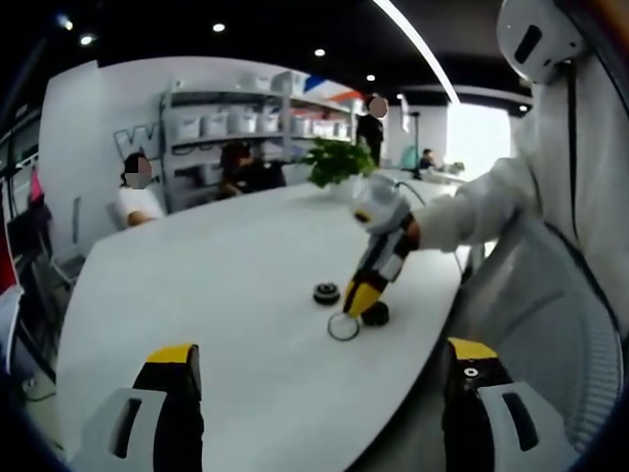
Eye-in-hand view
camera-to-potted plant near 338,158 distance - 89 cm.
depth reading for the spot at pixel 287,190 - 132 cm.
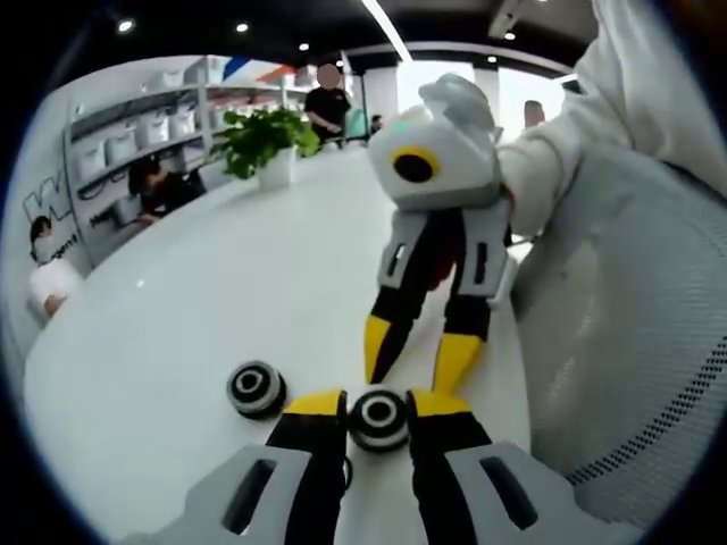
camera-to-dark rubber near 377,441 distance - 11 cm.
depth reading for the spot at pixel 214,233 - 44 cm.
